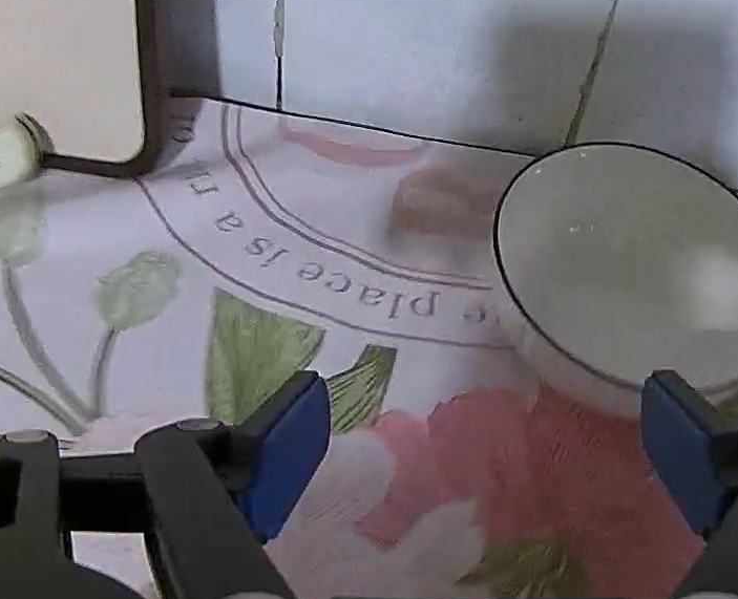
the spot at pixel (458, 127)/the larger bowl at (641, 264) closer to camera - The larger bowl at (641, 264)
the spot at pixel (227, 229) to the larger bowl at (641, 264) dist - 18 cm
straight-line distance the spot at pixel (545, 347) to the spot at pixel (162, 373) - 15 cm
